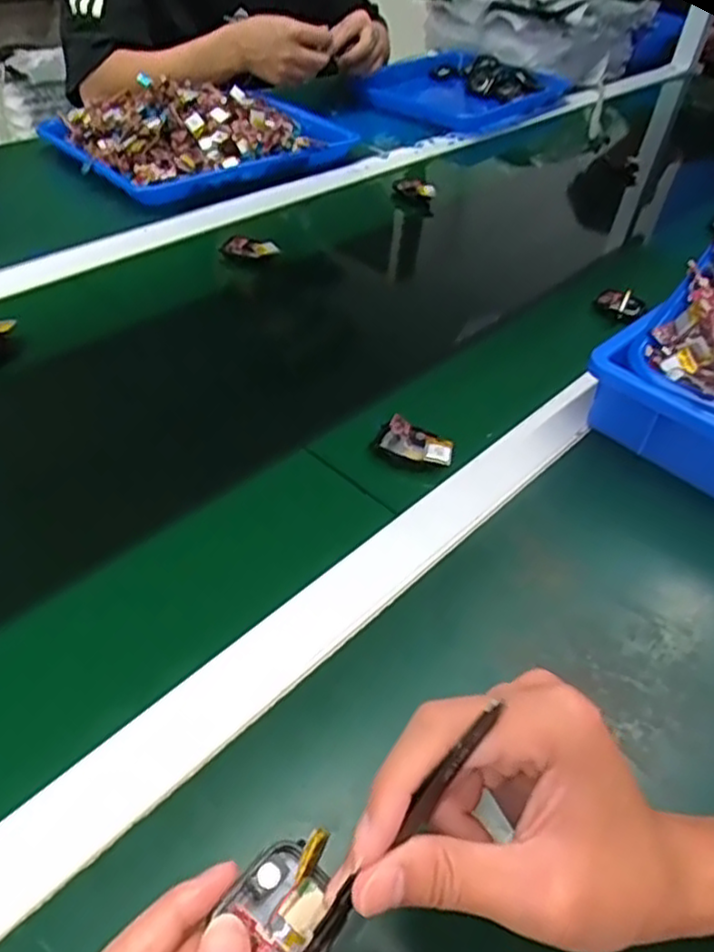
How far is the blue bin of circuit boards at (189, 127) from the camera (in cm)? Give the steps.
Endpoints: (39, 127), (357, 141)
Real size ≈ 39.2 cm
Size in the image = √((357 - 39)² + (141 - 127)²) = 318 px
Focal length ≈ 720 px
Distance = focal length · real size / size in the image = 720 · 39.2 / 318 = 88.8 cm
